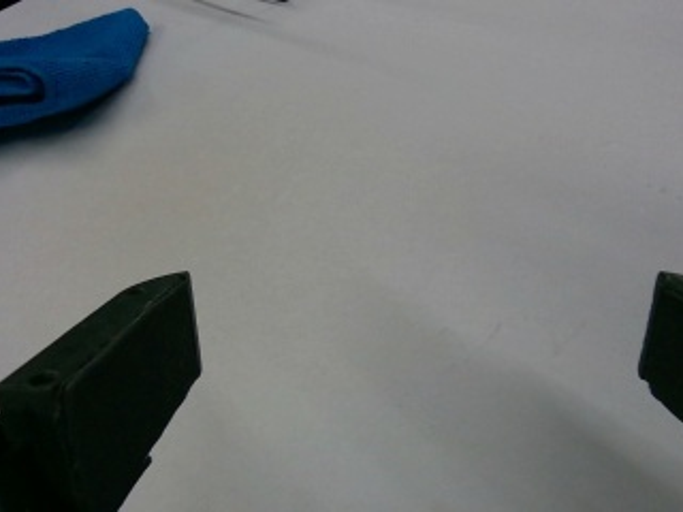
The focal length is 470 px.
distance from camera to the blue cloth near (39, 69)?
0.279 metres

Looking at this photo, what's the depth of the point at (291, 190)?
0.211 metres

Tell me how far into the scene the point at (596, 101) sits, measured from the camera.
0.193 metres

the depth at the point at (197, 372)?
0.094 metres

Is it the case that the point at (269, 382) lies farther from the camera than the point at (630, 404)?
yep

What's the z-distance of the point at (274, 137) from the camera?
0.240 metres

